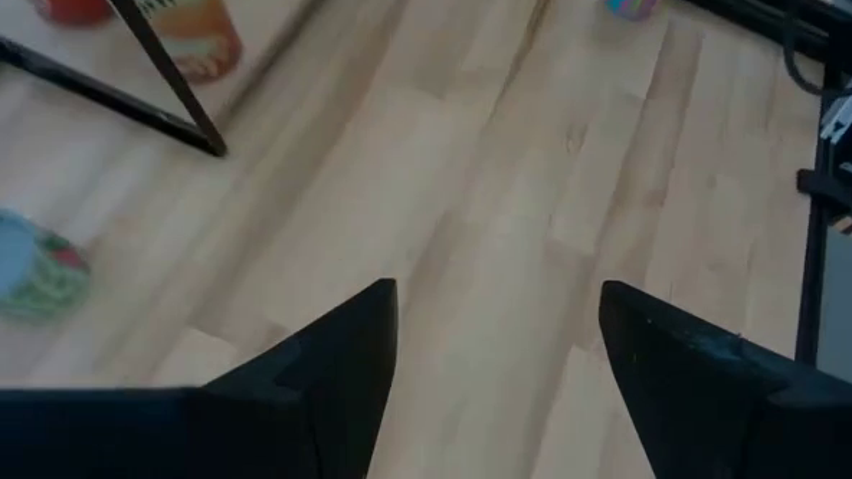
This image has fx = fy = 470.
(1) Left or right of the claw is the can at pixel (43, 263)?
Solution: left
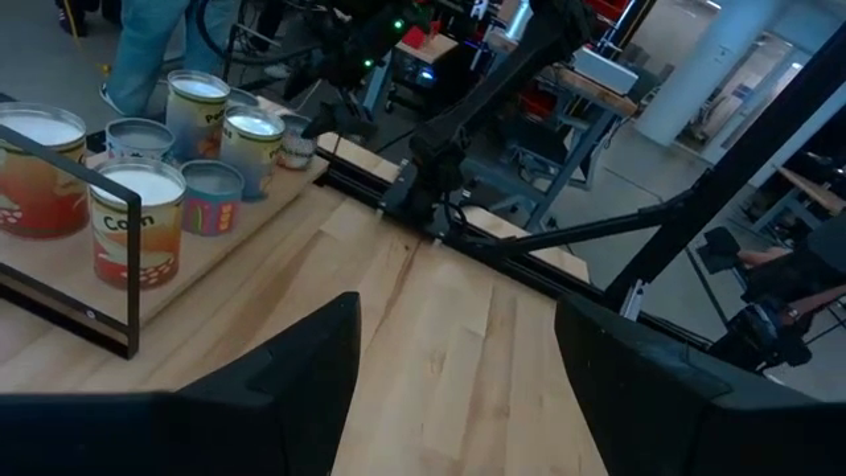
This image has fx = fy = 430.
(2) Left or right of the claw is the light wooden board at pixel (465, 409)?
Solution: right
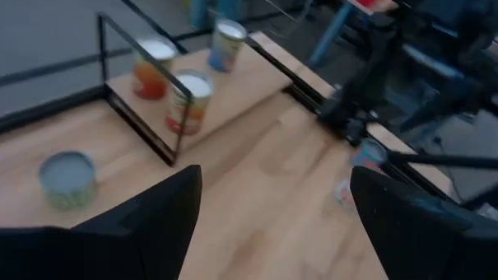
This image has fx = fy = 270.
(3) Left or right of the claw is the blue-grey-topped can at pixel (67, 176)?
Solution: left
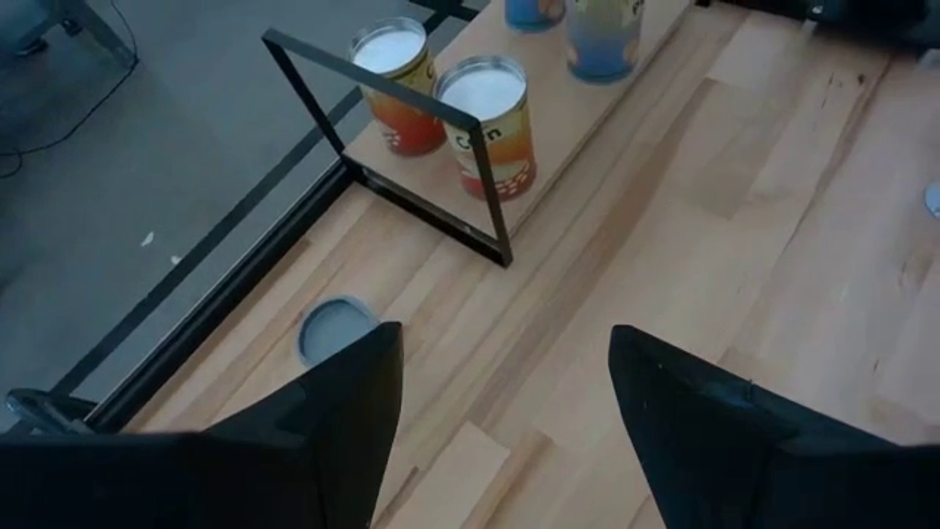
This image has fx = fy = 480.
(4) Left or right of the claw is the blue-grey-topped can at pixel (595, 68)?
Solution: right
